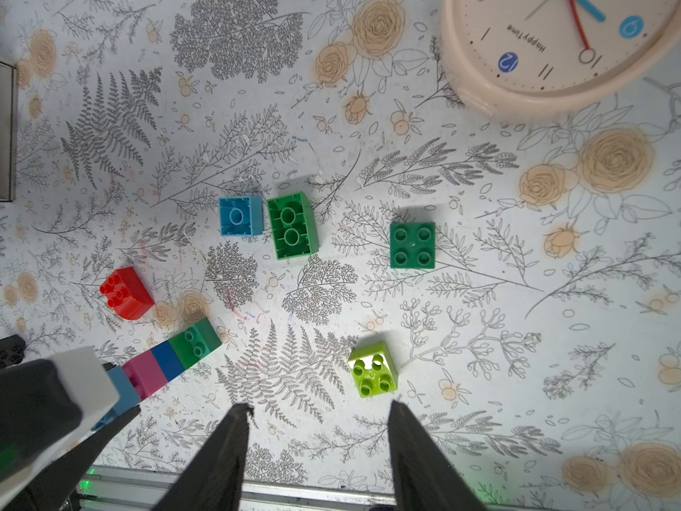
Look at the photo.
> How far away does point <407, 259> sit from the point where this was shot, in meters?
About 0.215 m
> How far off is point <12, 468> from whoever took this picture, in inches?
About 3.7 in
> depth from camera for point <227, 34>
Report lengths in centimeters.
About 24.4 cm
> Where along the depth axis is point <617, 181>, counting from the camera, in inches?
About 7.9 in
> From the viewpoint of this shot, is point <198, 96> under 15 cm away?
Nope
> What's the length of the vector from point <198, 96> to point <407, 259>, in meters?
About 0.234 m
